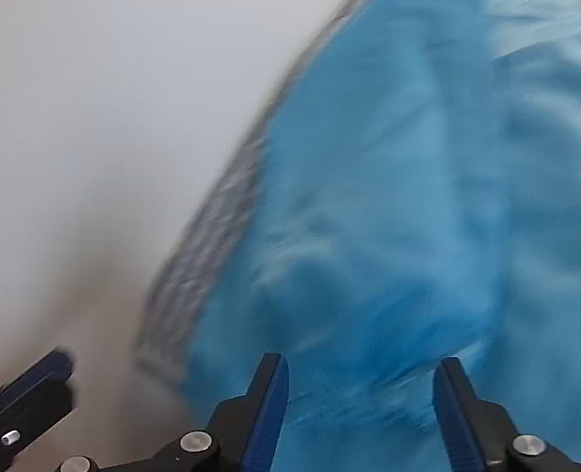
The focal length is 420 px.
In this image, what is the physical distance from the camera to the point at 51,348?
16.18 inches

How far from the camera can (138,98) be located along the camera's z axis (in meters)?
0.43

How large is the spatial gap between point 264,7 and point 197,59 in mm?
121

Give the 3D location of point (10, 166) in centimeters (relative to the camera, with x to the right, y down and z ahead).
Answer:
(-29.0, -7.2, 35.5)

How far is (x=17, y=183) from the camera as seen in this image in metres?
0.36

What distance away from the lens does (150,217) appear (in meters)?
0.46

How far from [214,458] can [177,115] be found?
0.45 m

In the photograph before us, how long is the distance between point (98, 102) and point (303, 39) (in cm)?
29.0

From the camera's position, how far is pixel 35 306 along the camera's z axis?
39.5 centimetres

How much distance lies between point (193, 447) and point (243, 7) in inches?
20.56

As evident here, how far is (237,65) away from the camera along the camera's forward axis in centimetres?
49.1

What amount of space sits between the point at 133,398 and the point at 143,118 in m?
0.34

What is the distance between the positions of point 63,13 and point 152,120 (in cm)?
16.7

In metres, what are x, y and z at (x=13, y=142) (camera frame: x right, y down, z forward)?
(-0.287, -0.095, 0.353)

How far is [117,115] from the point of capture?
41.9cm

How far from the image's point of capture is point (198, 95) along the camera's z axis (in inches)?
18.51

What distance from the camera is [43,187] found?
1.258 feet

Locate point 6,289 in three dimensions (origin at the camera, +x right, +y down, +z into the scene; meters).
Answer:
(-0.309, 0.052, 0.372)
